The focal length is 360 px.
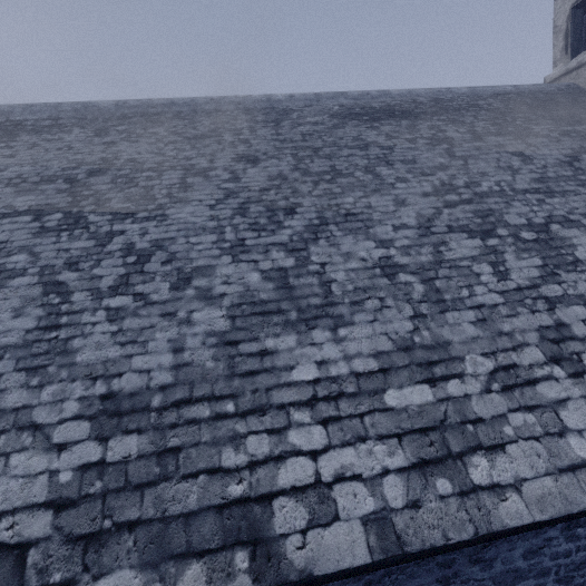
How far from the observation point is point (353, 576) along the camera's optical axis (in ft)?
9.43

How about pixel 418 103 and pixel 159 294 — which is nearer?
pixel 159 294

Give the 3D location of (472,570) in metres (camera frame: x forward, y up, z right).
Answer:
(3.30, -2.64, 1.71)

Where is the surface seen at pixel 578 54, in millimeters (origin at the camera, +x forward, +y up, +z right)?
(10535, 6735, 8073)

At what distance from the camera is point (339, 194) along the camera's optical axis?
243 inches

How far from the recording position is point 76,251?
4.99m

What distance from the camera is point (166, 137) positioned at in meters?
7.43

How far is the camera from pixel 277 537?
292 cm

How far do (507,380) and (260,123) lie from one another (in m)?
6.94

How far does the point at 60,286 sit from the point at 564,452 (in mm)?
6014

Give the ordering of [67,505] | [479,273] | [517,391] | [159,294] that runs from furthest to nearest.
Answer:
[479,273] → [159,294] → [517,391] → [67,505]

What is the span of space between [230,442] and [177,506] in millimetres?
683

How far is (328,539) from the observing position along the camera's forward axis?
9.60ft

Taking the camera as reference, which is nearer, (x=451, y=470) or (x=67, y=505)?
(x=67, y=505)

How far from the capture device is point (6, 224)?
5353 millimetres

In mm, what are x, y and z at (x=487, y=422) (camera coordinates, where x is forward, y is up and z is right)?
(3706, -1363, 2032)

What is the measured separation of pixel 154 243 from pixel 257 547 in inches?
158

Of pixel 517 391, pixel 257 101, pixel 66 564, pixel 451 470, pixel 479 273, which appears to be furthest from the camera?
pixel 257 101

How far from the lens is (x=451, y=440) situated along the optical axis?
356 cm

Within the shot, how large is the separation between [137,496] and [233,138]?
6649mm

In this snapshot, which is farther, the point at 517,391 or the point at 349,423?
the point at 517,391

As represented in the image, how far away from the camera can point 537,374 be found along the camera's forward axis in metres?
4.12

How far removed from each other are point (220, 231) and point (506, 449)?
4486 mm
